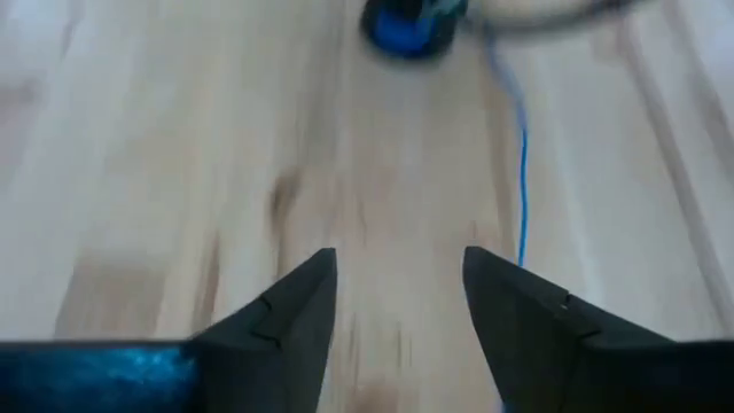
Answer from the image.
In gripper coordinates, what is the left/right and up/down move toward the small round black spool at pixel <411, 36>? 1.8 cm to the right; 7.4 cm up
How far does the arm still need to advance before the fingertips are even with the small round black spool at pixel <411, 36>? 15.9 cm
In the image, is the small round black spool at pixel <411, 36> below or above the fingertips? above
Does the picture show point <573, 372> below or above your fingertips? below
